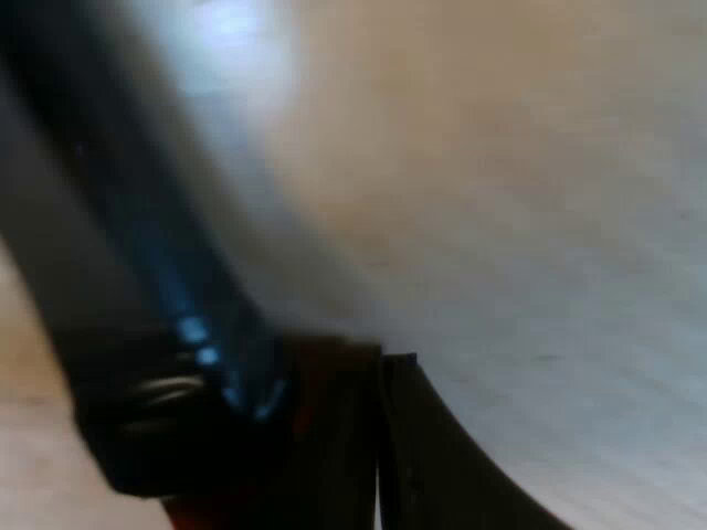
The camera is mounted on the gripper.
How far does the handle at (x=133, y=276) lie from the point of view of this shot?
[A] 5.1 inches
[B] 3.6 inches
Answer:
B
Is the point at (x=645, y=268) more in the foreground than the point at (x=108, y=179)?
[A] No
[B] Yes
Answer:
A
how far between the point at (x=387, y=357) and the handle at (x=133, y=276)
[A] 1.0 inches
[B] 1.8 inches
[C] 0.6 inches
[D] 3.3 inches
Answer:
B
What is the distance between the camera and the point at (x=458, y=69)?
[A] 3.8 inches
[B] 1.1 inches
[C] 2.0 inches
Answer:
A
The point at (x=2, y=235) — depth?
[A] 7.9 inches
[B] 3.7 inches
Answer:
B
Find the distance between the point at (x=387, y=357) and the camera.
[A] 2.6 inches
[B] 4.6 inches
Answer:
B
Give the depth of the point at (x=681, y=190) relative to the camera.
[A] 4.2 inches
[B] 2.9 inches
Answer:
A
Is the point at (x=119, y=19) less than 1.5 inches from the camera?
[A] Yes
[B] No
Answer:
B
